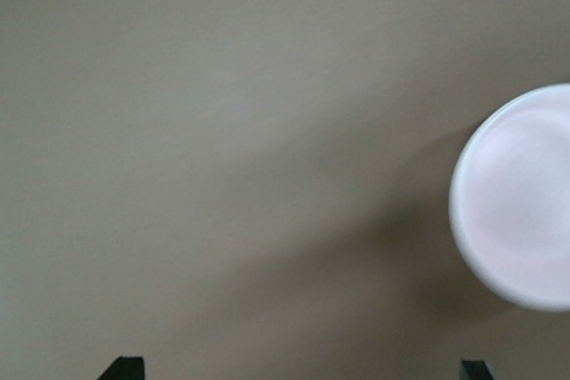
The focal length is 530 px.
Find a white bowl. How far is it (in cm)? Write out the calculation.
Location: (567, 187)
Edge pixels: (565, 84), (565, 309)
Size in pixels = 309 - 84 = 225 px
Physical size ≈ 12.4 cm
Distance from the camera = focal length * physical size / size in pixels = 530 * 12.4 / 225 = 29.2 cm
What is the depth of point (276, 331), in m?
0.344
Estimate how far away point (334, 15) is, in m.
0.315
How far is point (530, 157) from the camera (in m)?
0.319
